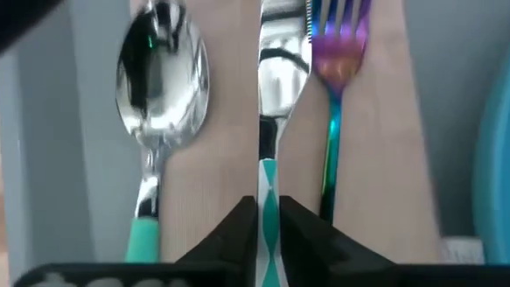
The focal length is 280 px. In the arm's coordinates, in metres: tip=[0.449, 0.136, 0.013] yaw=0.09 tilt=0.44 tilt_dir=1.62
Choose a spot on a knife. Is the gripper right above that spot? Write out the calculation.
Knife: pixel (270, 115)
Spot straight below the gripper: (269, 208)
Error right in the picture ≈ 0.000 m
Error up in the picture ≈ 0.037 m
Picture right, in the arm's axes = (cos(yaw), sin(yaw)) = (cos(0.09), sin(0.09)) = (0.996, 0.090)
Picture up, in the arm's axes = (-sin(yaw), cos(yaw)) = (-0.090, 0.996)
Move = error right × picture right + error up × picture up = 0.000 × (0.996, 0.090) + 0.037 × (-0.090, 0.996) = (-0.003, 0.037) m
New position = tip + move = (0.449, 0.136) + (-0.003, 0.037) = (0.446, 0.173) m
Length of the move = √((-0.003)² + 0.037²) = 0.037 m
Lined up (within 0.02 m)? 0.037 ≥ 0.02, so no
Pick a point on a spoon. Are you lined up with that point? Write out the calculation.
Spoon: pixel (159, 83)
Spot straight below the gripper: (269, 208)
Error right in the picture ≈ -0.045 m
Error up in the picture ≈ 0.051 m
Picture right, in the arm's axes = (cos(yaw), sin(yaw)) = (cos(0.09), sin(0.09)) = (0.996, 0.090)
Picture up, in the arm's axes = (-sin(yaw), cos(yaw)) = (-0.090, 0.996)
Move = error right × picture right + error up × picture up = -0.045 × (0.996, 0.090) + 0.051 × (-0.090, 0.996) = (-0.049, 0.047) m
New position = tip + move = (0.449, 0.136) + (-0.049, 0.047) = (0.400, 0.183) m
Length of the move = √((-0.049)² + 0.047²) = 0.068 m
Lined up (within 0.02 m)? 0.068 ≥ 0.02, so no
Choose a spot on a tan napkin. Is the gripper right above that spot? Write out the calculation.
Tan napkin: pixel (217, 115)
Spot straight below the gripper: (269, 208)
Error right in the picture ≈ -0.021 m
Error up in the picture ≈ 0.039 m
Picture right, in the arm's axes = (cos(yaw), sin(yaw)) = (cos(0.09), sin(0.09)) = (0.996, 0.090)
Picture up, in the arm's axes = (-sin(yaw), cos(yaw)) = (-0.090, 0.996)
Move = error right × picture right + error up × picture up = -0.021 × (0.996, 0.090) + 0.039 × (-0.090, 0.996) = (-0.024, 0.037) m
New position = tip + move = (0.449, 0.136) + (-0.024, 0.037) = (0.425, 0.173) m
Length of the move = √((-0.024)² + 0.037²) = 0.044 m
Lined up (within 0.02 m)? 0.044 ≥ 0.02, so no
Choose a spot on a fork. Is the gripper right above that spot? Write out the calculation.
Fork: pixel (338, 61)
Spot straight below the gripper: (269, 208)
Error right in the picture ≈ 0.028 m
Error up in the picture ≈ 0.060 m
Picture right, in the arm's axes = (cos(yaw), sin(yaw)) = (cos(0.09), sin(0.09)) = (0.996, 0.090)
Picture up, in the arm's axes = (-sin(yaw), cos(yaw)) = (-0.090, 0.996)
Move = error right × picture right + error up × picture up = 0.028 × (0.996, 0.090) + 0.060 × (-0.090, 0.996) = (0.022, 0.062) m
New position = tip + move = (0.449, 0.136) + (0.022, 0.062) = (0.471, 0.198) m
Length of the move = √(0.022² + 0.062²) = 0.066 m
Lined up (within 0.02 m)? 0.066 ≥ 0.02, so no
